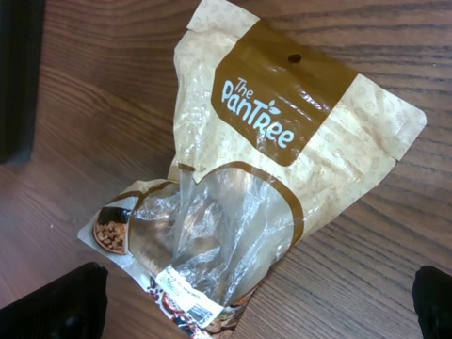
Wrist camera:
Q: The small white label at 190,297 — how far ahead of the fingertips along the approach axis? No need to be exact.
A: 3in.
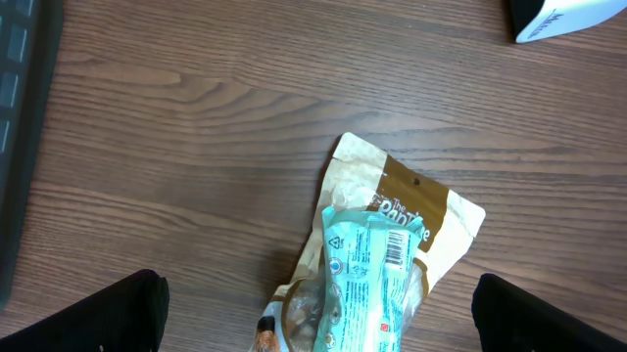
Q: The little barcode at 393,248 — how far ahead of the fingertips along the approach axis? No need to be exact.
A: 5in.
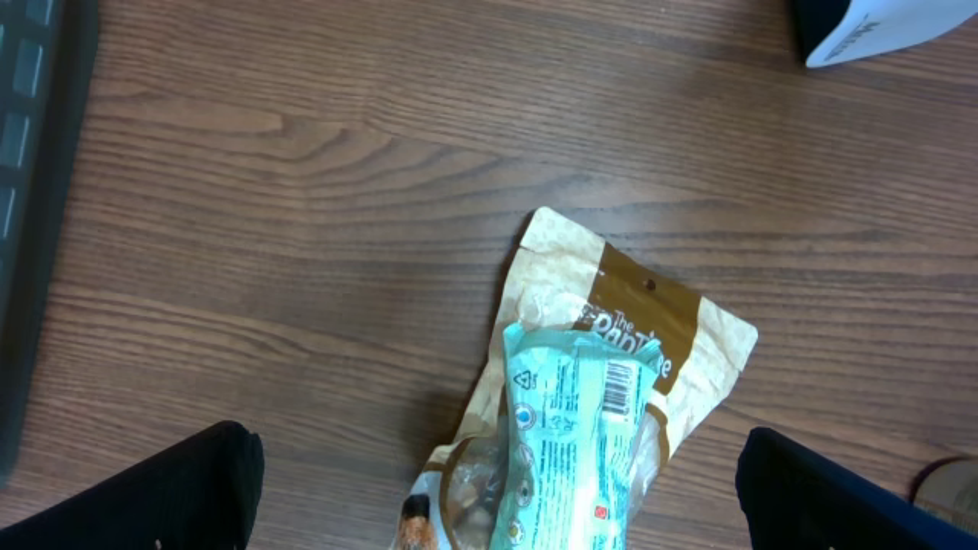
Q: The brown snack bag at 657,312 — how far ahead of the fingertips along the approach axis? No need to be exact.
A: 7in.
